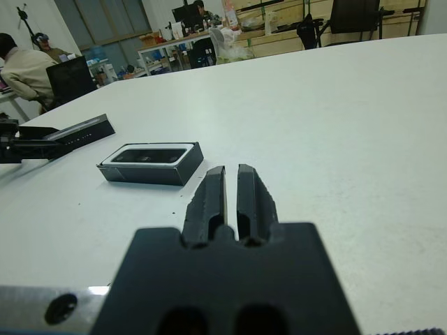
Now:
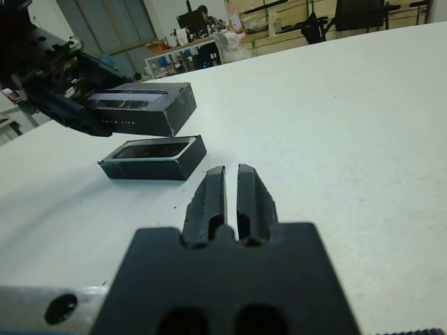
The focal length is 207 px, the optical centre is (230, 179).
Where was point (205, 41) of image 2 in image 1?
[201, 36]
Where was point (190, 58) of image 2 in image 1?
[185, 52]
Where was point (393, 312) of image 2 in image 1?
[366, 314]
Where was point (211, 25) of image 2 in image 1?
[207, 20]
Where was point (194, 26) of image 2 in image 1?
[190, 20]
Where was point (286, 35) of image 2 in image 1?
[282, 35]
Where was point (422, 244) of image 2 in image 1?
[394, 255]
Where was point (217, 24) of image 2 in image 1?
[213, 19]
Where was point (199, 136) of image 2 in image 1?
[196, 143]
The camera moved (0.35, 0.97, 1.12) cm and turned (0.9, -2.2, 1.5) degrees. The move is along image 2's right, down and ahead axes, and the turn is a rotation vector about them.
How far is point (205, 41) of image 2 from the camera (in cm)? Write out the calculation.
Same point in image 1: (201, 36)
Lens distortion: small
With the camera's turn undone = (201, 36) rotated by (-0.9, 2.2, -1.5) degrees = (206, 42)
Shift in x = 206 − 205 = 1 px, too small to triangulate
Estimated depth ≈ 293.2 cm
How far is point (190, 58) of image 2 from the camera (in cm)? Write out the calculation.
Same point in image 1: (185, 52)
Lens distortion: small
With the camera's turn undone = (185, 52) rotated by (-0.9, 2.2, -1.5) degrees = (190, 58)
Shift in x = 190 − 190 = 0 px, too small to triangulate
Estimated depth ≈ 376.9 cm
